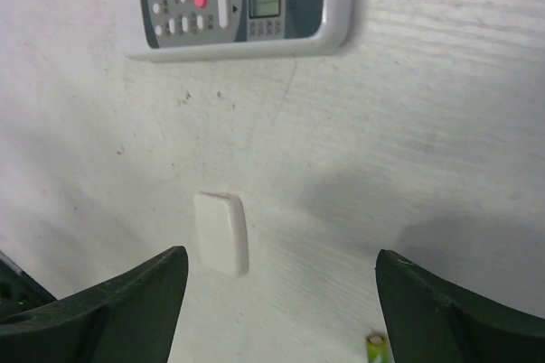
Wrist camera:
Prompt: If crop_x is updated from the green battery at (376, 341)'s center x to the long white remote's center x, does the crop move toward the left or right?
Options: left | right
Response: left

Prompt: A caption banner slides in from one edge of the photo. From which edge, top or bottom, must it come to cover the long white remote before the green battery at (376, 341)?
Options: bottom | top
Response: top

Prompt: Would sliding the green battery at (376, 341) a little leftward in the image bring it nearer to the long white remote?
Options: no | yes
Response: yes

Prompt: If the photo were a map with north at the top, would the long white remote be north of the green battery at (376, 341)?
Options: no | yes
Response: yes

